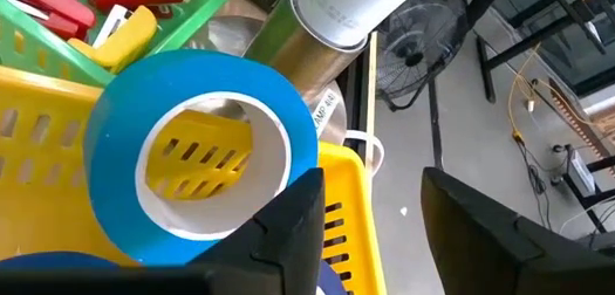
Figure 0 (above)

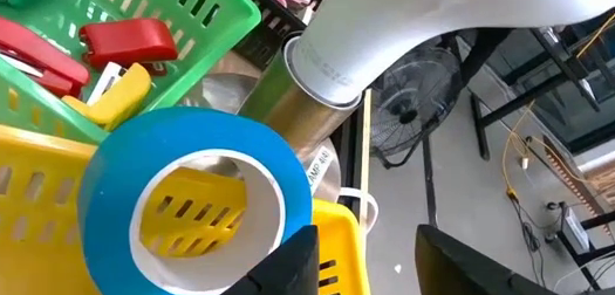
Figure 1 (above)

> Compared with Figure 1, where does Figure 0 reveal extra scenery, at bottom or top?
Bottom
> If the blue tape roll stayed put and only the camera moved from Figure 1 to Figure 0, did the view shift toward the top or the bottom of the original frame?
The bottom
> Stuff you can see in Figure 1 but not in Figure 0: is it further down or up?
Up
